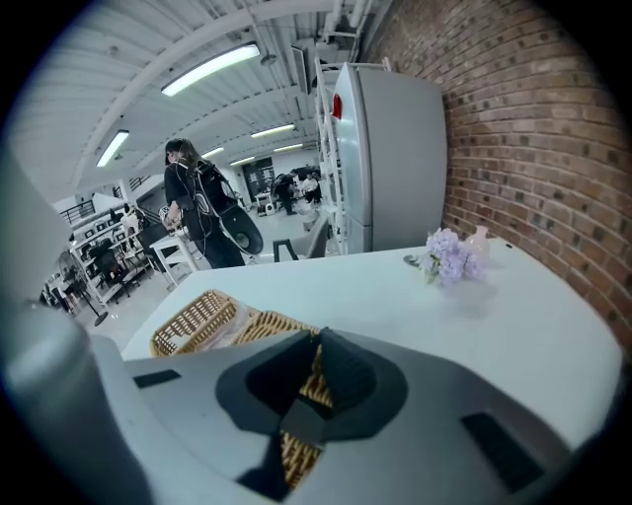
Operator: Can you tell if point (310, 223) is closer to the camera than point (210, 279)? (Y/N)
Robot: N
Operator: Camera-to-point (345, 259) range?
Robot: ~413 mm
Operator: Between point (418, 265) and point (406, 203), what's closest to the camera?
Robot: Point (418, 265)
